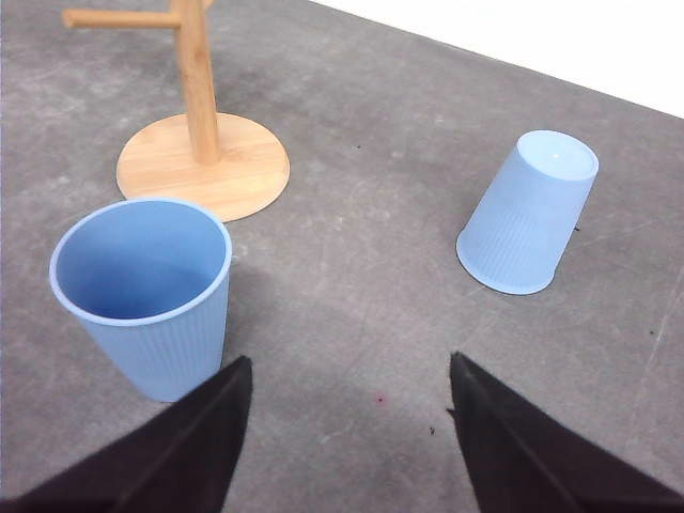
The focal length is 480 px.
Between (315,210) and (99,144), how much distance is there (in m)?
0.215

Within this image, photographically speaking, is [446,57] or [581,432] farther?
[446,57]

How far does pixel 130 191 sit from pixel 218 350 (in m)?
0.189

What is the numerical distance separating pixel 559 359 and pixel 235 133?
0.348 metres

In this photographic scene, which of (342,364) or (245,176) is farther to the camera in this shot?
(245,176)

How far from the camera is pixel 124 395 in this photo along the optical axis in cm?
30.0

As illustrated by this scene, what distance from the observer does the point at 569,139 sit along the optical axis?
349 millimetres

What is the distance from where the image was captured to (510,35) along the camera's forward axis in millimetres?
640

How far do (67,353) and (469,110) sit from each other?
0.470m

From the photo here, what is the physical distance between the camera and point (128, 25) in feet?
0.999

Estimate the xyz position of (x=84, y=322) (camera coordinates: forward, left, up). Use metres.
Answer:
(0.219, 0.120, -0.030)

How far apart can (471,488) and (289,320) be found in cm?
16.0

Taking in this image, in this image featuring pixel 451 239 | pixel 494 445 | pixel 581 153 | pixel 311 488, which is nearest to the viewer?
pixel 494 445

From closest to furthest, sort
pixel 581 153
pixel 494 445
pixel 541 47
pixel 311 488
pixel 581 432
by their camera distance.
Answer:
1. pixel 494 445
2. pixel 311 488
3. pixel 581 432
4. pixel 581 153
5. pixel 541 47

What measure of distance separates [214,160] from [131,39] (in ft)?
0.920

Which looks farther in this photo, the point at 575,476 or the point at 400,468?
the point at 400,468

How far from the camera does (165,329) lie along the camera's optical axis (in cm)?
22.5

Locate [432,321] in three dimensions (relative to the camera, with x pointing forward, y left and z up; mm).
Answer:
(363, -61, -50)

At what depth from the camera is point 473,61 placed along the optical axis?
2.130ft

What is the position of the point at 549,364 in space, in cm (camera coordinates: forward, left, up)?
(34.8, -14.2, -7.9)

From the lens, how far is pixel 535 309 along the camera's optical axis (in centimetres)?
38.0

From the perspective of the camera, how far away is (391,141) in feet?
1.670

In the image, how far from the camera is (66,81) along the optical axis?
1.698 feet
